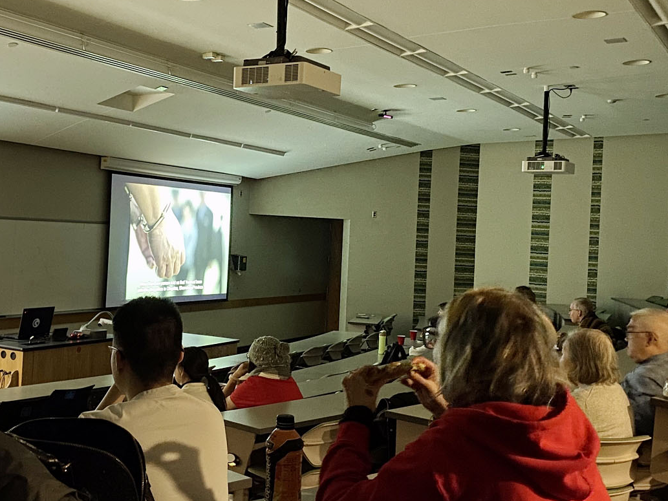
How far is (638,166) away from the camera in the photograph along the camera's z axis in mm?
12516

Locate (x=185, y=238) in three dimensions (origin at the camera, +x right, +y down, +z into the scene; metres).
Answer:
(-2.28, -0.19, 12.78)

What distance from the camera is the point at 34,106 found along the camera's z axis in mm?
8354

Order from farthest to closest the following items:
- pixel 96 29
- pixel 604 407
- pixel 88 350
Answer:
pixel 88 350
pixel 96 29
pixel 604 407

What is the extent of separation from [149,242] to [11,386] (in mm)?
4466

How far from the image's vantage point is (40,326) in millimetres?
8527

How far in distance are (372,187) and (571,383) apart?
32.5 feet

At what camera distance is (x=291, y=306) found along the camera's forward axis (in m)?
15.6

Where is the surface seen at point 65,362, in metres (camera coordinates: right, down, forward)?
(-2.77, 1.16, 8.50)

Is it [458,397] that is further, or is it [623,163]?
[623,163]

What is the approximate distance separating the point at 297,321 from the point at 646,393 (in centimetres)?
1115

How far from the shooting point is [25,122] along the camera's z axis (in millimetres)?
8923

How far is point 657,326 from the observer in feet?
16.6

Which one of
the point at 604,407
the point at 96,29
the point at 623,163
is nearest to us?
the point at 604,407

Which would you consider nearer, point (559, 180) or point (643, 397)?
point (643, 397)

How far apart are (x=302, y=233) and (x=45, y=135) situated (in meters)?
6.86

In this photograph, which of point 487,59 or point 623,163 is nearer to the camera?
point 487,59

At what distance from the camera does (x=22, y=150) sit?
9.95m

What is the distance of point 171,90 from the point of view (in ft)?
28.5

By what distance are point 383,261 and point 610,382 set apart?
9792mm

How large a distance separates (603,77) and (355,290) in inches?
266

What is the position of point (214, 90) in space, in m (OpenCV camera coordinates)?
(-1.22, -1.63, 8.46)

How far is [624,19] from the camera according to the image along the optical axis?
6.25 m
